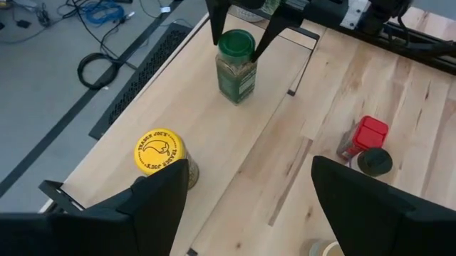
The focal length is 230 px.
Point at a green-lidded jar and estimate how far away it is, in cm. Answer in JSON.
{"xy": [236, 64], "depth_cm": 28.3}
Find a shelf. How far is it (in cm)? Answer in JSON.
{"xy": [214, 135], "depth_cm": 34.3}
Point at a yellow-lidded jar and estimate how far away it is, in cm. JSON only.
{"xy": [162, 158], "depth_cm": 21.7}
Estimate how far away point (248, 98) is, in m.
0.36
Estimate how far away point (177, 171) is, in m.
0.09
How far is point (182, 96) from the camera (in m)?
0.37
